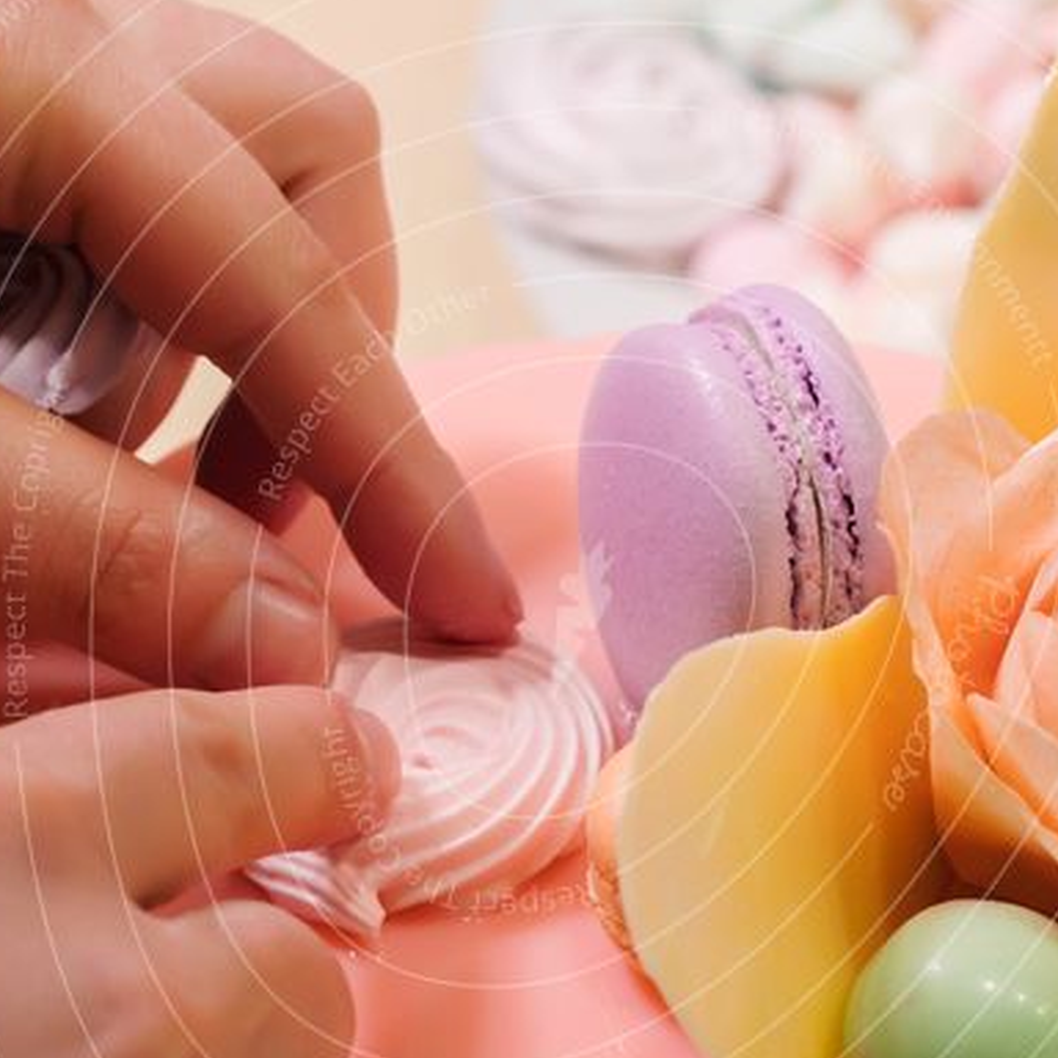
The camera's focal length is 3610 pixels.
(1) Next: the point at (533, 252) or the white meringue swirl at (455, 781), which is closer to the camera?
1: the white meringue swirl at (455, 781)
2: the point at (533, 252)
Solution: 1
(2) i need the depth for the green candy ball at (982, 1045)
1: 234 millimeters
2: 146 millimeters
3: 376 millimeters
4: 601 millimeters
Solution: 3
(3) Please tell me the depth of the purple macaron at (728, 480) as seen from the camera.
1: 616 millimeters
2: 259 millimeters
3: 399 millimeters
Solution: 3
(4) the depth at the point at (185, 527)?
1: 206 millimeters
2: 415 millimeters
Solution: 2
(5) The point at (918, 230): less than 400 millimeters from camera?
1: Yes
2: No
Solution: 2
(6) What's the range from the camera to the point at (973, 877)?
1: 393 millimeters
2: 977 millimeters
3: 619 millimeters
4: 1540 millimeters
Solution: 1
